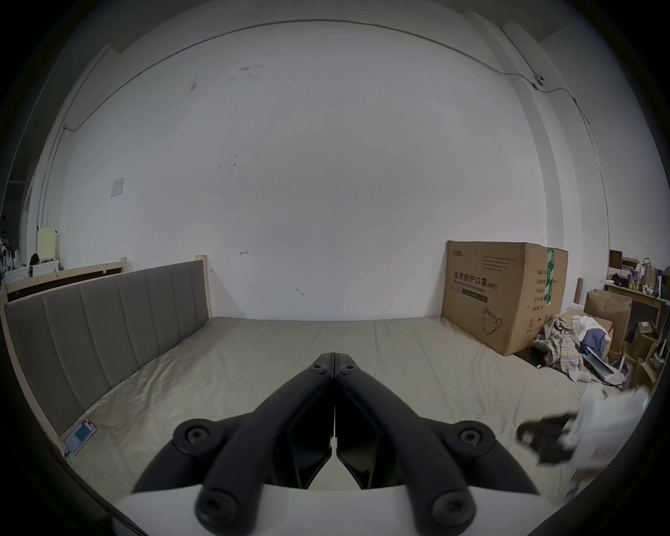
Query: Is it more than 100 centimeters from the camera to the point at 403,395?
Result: no
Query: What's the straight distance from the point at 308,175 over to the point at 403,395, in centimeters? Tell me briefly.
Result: About 111.5 centimeters, straight-line.
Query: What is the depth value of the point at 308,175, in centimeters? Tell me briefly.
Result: Roughly 103.4 centimeters from the viewpoint.
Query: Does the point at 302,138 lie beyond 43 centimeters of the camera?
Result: yes
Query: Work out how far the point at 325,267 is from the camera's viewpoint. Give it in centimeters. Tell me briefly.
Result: It's roughly 110.5 centimeters from the lens.
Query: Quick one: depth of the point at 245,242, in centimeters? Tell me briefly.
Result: The point at 245,242 sits about 106.0 centimeters away.
